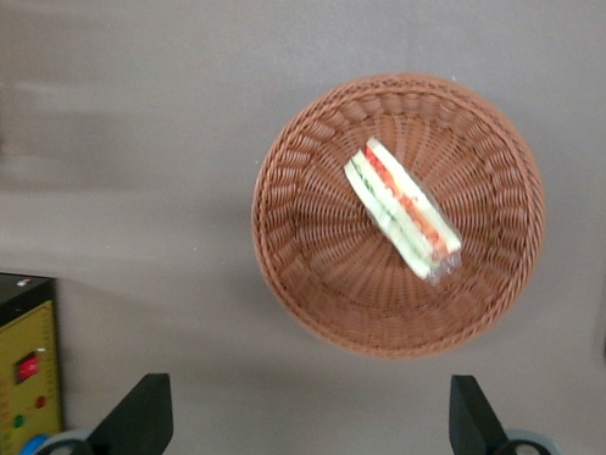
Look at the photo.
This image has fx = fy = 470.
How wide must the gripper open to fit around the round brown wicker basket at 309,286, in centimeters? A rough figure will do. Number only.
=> 29
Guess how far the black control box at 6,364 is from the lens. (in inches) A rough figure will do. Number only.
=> 19
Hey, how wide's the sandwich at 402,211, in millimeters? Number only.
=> 53
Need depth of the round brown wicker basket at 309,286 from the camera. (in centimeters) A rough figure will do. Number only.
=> 53
